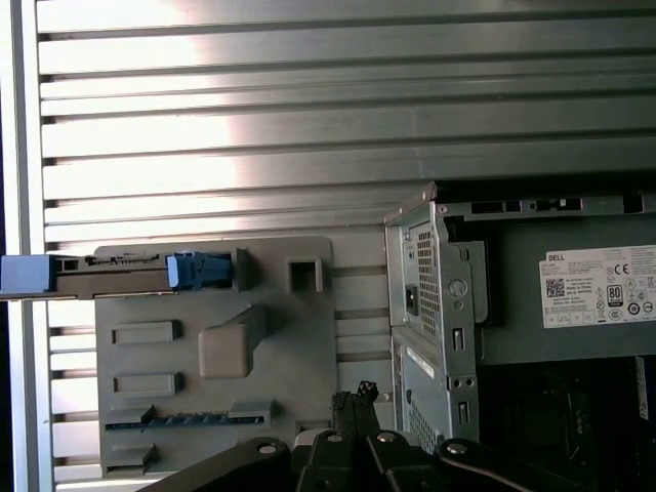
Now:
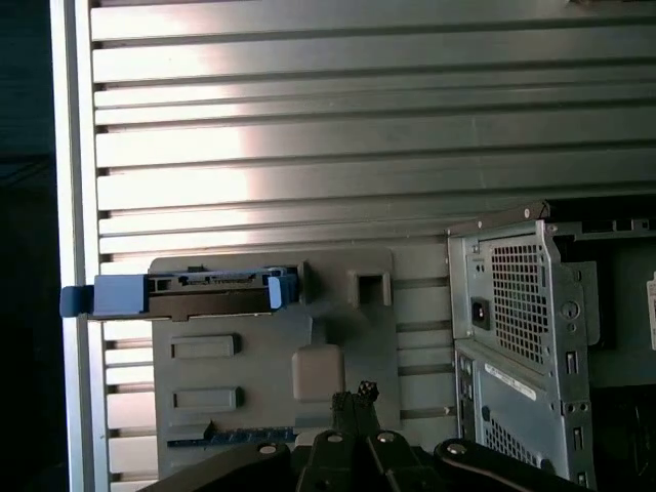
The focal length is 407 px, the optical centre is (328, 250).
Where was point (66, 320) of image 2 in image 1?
[10, 306]
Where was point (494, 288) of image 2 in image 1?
[419, 274]
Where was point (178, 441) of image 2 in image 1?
[116, 424]
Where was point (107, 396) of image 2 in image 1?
[51, 381]
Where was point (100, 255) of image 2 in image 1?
[46, 243]
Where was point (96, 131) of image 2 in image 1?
[43, 122]
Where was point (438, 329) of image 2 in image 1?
[377, 316]
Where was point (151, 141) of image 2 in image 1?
[97, 132]
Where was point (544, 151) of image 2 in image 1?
[483, 142]
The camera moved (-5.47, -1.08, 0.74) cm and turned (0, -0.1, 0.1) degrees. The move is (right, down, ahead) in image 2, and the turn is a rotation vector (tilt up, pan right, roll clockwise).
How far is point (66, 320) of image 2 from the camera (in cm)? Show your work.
Same point in image 1: (10, 306)
Lens distortion: small
Corrected for the turn = (10, 306) rotated by (0, 0.1, -0.1) degrees = (11, 306)
Shift in x = 11 - 66 = -55 px
Pixels from centre = 11 - 328 = -317 px
Depth = (focal length * move right - pixels from centre * move ahead) / shift = (407 * (-5.47) - (-317) * 0.74) / (-55) = (-2226.29 - (-234.58)) / (-55) = -1991.71 / (-55) = 36.2 cm
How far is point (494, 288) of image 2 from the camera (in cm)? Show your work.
Same point in image 1: (419, 274)
Lens distortion: small
Corrected for the turn = (419, 274) rotated by (0, 0.1, -0.1) degrees = (420, 274)
Shift in x = 420 - 494 = -74 px
Pixels from centre = 420 - 328 = 92 px
Depth = (focal length * move right - pixels from centre * move ahead) / shift = (407 * (-5.47) - 92 * 0.74) / (-74) = (-2226.29 - 68.08) / (-74) = -2294.37 / (-74) = 31.0 cm
